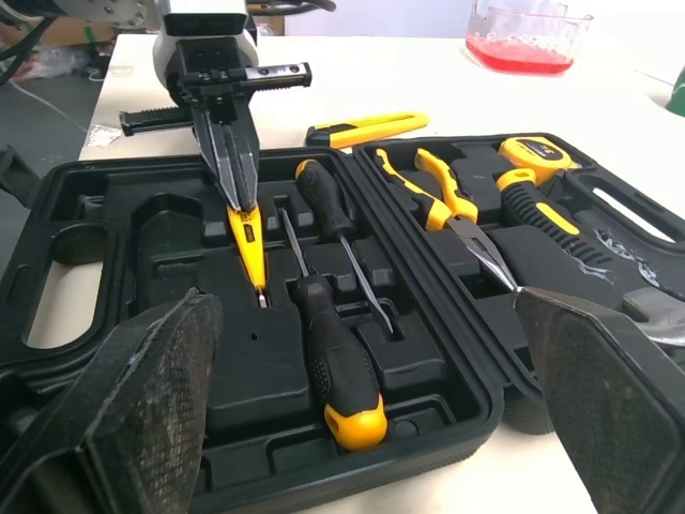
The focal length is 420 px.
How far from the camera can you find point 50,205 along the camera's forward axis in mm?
232

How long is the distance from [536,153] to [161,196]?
270 mm

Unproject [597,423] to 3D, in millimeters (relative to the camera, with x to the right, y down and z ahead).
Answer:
(43, 28, 69)

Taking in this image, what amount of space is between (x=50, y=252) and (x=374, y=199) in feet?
0.57

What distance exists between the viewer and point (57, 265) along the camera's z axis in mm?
216

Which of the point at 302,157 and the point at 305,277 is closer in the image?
the point at 305,277

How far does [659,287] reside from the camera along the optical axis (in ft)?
0.72

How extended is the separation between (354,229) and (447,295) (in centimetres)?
7.1

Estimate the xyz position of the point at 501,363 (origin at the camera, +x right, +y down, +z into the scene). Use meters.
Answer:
(0.064, 0.043, 0.167)

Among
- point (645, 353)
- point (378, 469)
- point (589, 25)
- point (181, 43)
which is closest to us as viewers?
point (645, 353)

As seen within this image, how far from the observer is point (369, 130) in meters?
0.38

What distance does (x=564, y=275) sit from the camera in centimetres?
21.8

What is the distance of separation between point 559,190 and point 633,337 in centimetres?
26.0

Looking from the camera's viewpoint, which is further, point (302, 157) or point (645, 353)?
point (302, 157)

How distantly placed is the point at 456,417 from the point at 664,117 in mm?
537

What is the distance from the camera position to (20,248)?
0.20 m

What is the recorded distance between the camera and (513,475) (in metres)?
0.16

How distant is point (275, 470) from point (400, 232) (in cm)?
13.5

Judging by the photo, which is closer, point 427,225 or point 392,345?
point 392,345

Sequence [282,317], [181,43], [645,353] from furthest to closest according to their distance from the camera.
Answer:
[181,43], [282,317], [645,353]

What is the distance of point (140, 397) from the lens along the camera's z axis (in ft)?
0.19

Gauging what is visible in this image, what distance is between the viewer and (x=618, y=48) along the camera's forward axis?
691 mm

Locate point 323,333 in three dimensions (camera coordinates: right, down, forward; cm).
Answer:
(-0.7, 3.3, 17.8)
